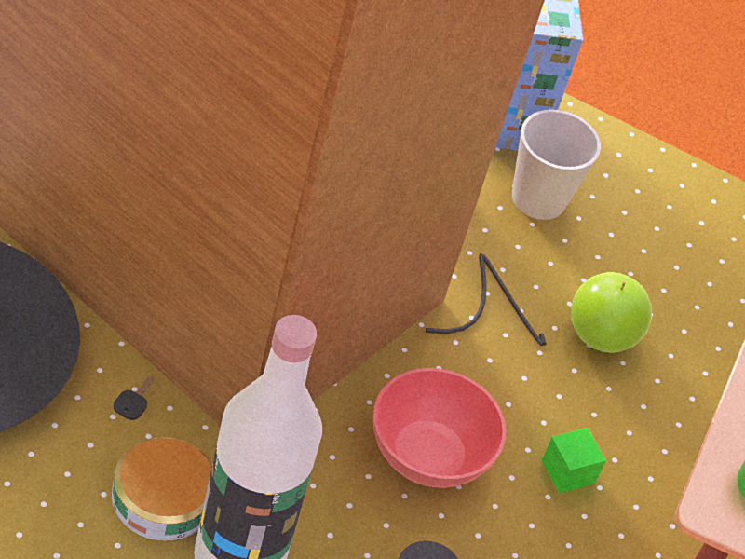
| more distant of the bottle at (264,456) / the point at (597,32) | point at (597,32) |
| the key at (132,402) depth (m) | 1.70 |
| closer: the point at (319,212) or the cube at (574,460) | point at (319,212) |
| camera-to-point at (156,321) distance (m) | 1.69 |
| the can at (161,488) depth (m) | 1.61 |
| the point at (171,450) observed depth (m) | 1.64 |
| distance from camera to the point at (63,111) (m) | 1.62 |
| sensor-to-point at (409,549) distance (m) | 1.58 |
